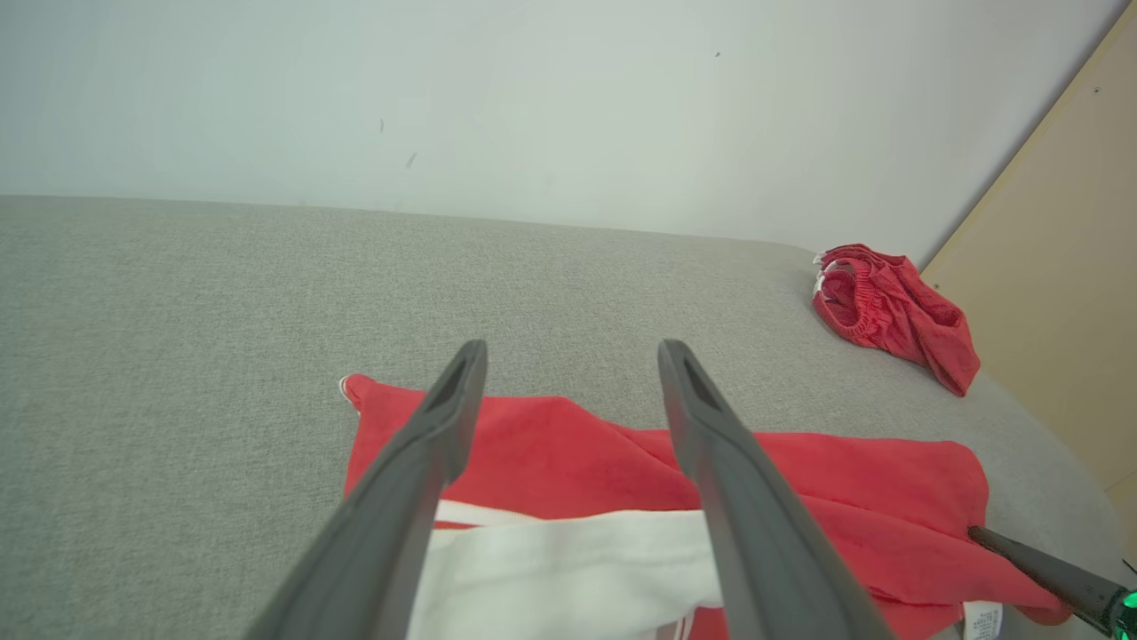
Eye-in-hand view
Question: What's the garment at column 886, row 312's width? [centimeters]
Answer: 7.7 cm.

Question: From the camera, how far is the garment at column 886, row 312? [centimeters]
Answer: 39.7 cm.

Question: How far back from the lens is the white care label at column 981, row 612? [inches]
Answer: 9.1 in.

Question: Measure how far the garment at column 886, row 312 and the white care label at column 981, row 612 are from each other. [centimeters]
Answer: 25.5 cm.

